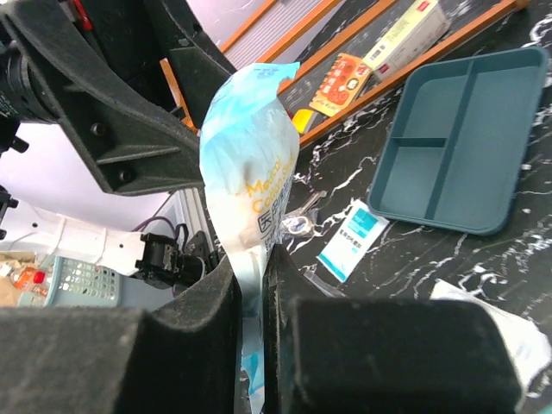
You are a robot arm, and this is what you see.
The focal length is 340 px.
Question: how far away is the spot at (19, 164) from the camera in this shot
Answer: 70.8 cm

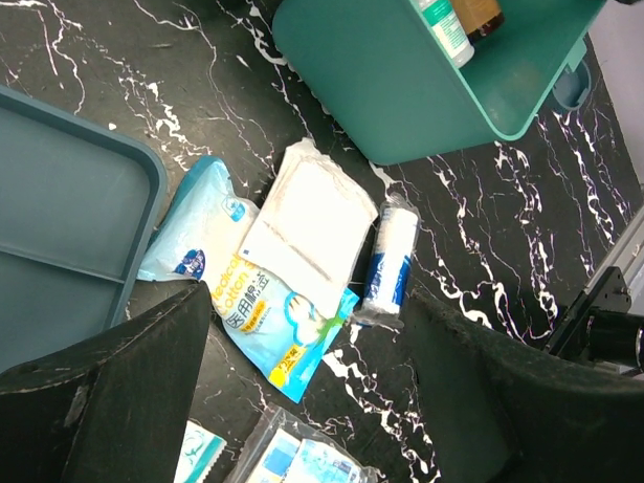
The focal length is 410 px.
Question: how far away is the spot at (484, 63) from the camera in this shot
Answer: 36.1 cm

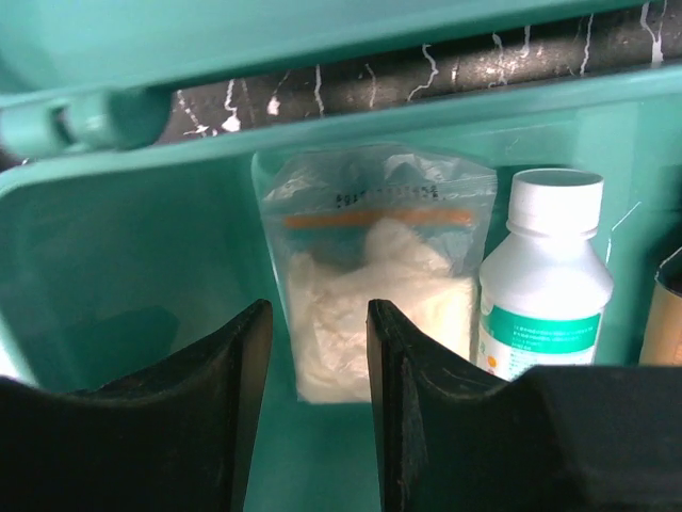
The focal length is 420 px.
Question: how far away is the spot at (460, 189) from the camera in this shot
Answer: 16.1 cm

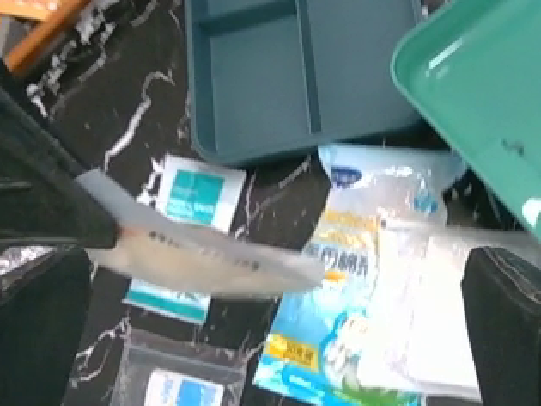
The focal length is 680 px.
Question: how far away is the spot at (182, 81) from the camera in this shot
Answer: 48.1 cm

